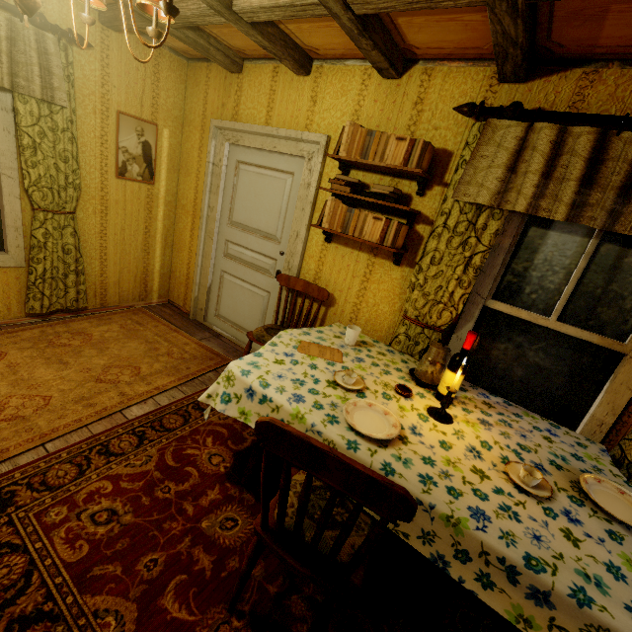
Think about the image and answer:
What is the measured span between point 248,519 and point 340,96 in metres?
3.19

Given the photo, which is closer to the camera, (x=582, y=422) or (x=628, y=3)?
(x=628, y=3)

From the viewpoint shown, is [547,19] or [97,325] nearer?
[547,19]

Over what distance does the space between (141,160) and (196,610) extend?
155 inches

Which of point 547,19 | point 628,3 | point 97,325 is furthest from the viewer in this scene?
point 97,325

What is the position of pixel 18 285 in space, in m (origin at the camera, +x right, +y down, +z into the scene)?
(-2.87, -0.29, 3.05)

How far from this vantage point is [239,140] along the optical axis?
3.29 metres

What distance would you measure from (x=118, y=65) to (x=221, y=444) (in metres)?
3.63

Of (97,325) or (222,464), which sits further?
(97,325)

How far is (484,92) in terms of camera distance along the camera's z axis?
6.87 ft

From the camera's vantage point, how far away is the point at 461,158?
2.10 m

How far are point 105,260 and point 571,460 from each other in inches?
175

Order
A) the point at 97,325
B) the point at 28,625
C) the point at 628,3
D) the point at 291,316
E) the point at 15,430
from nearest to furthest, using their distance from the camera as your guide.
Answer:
the point at 28,625 < the point at 628,3 < the point at 15,430 < the point at 291,316 < the point at 97,325

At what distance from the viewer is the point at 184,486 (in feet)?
6.47

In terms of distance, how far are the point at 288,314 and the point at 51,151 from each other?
2.56 metres

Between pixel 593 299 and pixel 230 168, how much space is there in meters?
3.45

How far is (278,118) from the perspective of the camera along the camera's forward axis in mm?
2990

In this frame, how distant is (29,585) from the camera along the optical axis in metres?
1.38

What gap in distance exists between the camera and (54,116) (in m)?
2.72

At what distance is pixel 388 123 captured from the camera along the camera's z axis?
2.46 metres

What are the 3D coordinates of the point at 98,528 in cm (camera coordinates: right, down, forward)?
(-113, 110, 164)

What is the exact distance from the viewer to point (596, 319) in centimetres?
202

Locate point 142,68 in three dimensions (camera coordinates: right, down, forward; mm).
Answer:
(-1752, -2501, 3195)
